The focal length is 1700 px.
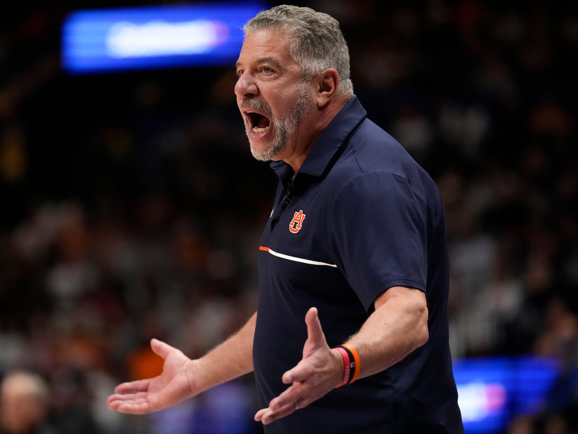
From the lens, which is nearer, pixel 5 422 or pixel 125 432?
pixel 5 422

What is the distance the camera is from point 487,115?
1904 centimetres

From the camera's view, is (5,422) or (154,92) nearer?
(5,422)

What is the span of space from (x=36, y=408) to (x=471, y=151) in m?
8.66

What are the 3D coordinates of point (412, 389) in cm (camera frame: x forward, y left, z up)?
(467, -34, -48)

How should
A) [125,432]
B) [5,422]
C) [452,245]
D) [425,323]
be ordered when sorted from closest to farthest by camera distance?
1. [425,323]
2. [5,422]
3. [125,432]
4. [452,245]

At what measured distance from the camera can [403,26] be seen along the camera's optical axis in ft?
68.0

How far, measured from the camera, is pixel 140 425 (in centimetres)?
1444

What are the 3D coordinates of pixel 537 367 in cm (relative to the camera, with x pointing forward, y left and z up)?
(1393, -204, -124)

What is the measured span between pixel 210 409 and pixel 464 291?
125 inches

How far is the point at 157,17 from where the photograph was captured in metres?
20.8

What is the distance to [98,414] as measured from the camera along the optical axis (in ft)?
45.1

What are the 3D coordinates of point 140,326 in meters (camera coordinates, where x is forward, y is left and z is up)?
(17.01, 1.49, -1.09)

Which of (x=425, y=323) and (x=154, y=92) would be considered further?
(x=154, y=92)

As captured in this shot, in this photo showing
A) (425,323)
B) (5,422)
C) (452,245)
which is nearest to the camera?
(425,323)

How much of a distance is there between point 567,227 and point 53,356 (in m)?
5.11

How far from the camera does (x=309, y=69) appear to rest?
199 inches

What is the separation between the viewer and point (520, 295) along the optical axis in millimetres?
15301

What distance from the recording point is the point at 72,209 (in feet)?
65.4

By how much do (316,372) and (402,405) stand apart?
36.6 inches

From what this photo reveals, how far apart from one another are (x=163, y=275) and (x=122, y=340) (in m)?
2.12

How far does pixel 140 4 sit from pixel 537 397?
9.69m

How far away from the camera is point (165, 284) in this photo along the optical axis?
18.4m
